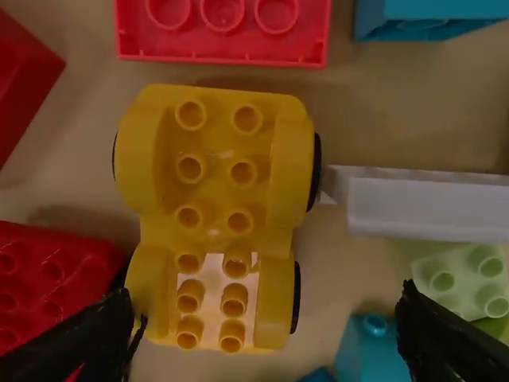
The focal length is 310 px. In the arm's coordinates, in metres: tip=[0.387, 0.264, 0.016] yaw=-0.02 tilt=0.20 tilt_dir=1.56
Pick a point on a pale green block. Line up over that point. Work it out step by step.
Pale green block: at (464, 276)
Spot straight below the gripper: (262, 303)
Error right in the image ~ 0.071 m
Error up in the image ~ 0.000 m
Image right, in the arm's axes = (cos(yaw), sin(yaw)) = (cos(-0.02), sin(-0.02)) = (1.000, -0.020)
Image up, in the arm's axes = (-sin(yaw), cos(yaw)) = (0.020, 1.000)
Move = error right * image right + error up * image up = 0.071 * (1.000, -0.020) + 0.000 * (0.020, 1.000) = (0.071, -0.001) m
Goal = tip + move = (0.387, 0.264) + (0.071, -0.001) = (0.458, 0.263) m
Distance to move = sqrt(0.071**2 + (-0.001)**2) = 0.071 m
Already lined up (within 0.02 m)? 0.071 >= 0.02, so no
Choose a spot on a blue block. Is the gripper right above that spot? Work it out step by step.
Blue block: at (382, 20)
Spot straight below the gripper: (262, 303)
Error right in the image ~ 0.031 m
Error up in the image ~ 0.081 m
Image right, in the arm's axes = (cos(yaw), sin(yaw)) = (cos(-0.02), sin(-0.02)) = (1.000, -0.020)
Image up, in the arm's axes = (-sin(yaw), cos(yaw)) = (0.020, 1.000)
Move = error right * image right + error up * image up = 0.031 * (1.000, -0.020) + 0.081 * (0.020, 1.000) = (0.033, 0.080) m
Goal = tip + move = (0.387, 0.264) + (0.033, 0.080) = (0.420, 0.344) m
Distance to move = sqrt(0.033**2 + 0.080**2) = 0.087 m
Lined up (within 0.02 m)? 0.087 >= 0.02, so no
